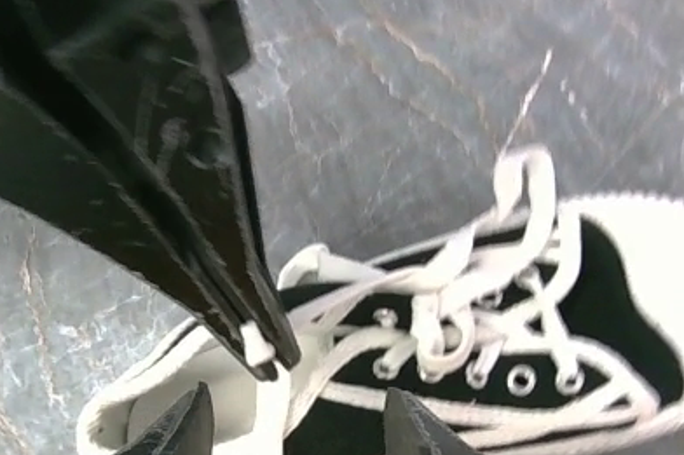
Distance from the fingertips to the shoe at pixel (x=580, y=326): 120 mm.
